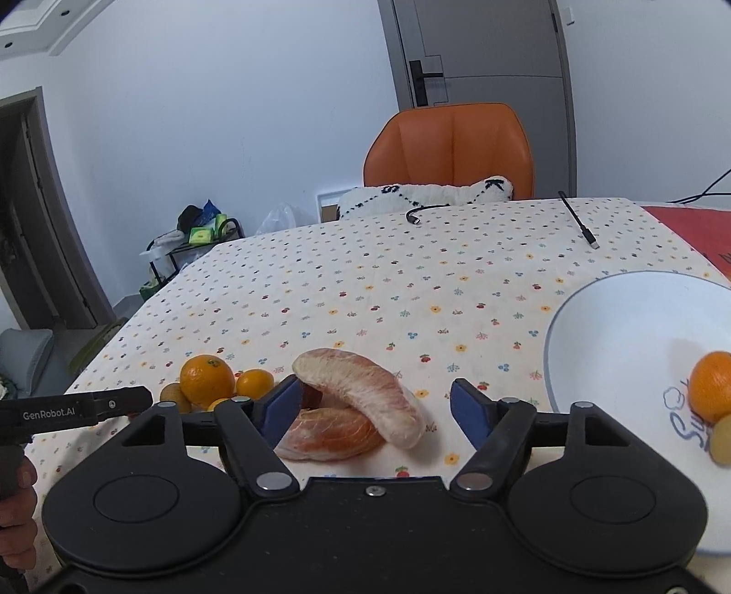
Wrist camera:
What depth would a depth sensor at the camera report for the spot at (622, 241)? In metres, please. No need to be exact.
0.3
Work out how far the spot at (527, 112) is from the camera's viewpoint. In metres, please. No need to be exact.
1.4
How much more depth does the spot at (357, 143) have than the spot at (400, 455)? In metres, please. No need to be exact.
1.4
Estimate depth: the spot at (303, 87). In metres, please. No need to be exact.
1.4
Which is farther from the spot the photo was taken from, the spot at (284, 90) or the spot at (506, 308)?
spot at (284, 90)
